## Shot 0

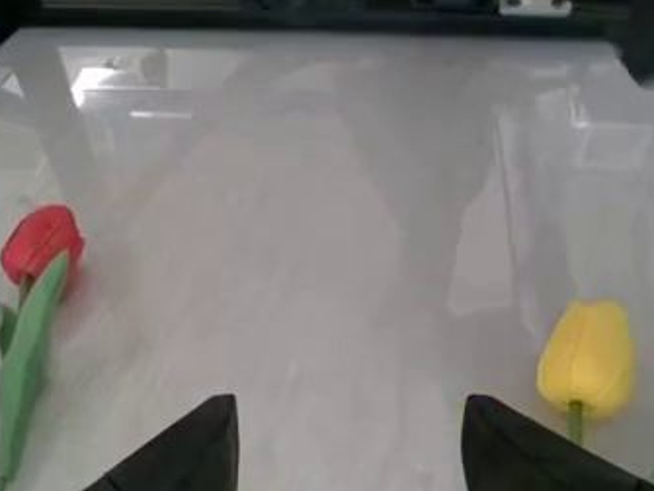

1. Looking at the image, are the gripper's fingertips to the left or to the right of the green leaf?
Right
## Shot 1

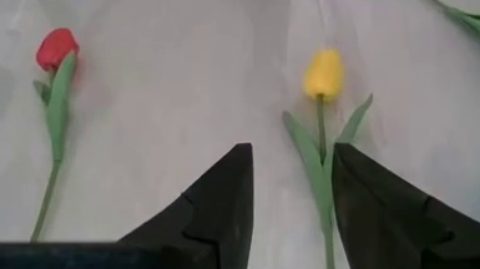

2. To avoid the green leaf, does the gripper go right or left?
Left
